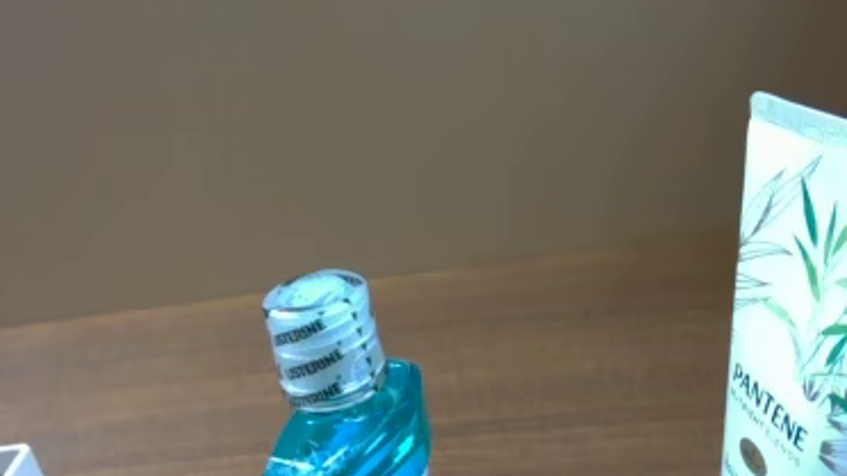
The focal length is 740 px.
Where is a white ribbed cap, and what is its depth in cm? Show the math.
Location: (317, 306)
Edges: (309, 273), (339, 397)
Span in the image = √((339 − 309)² + (397 − 273)²) = 128 px
True span ≈ 3.7 cm
Depth = focal length × true span ÷ span in the image = 740 × 3.7 ÷ 128 = 21.4 cm
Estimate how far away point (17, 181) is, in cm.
60.8
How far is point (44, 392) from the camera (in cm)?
55.2
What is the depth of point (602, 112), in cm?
56.5
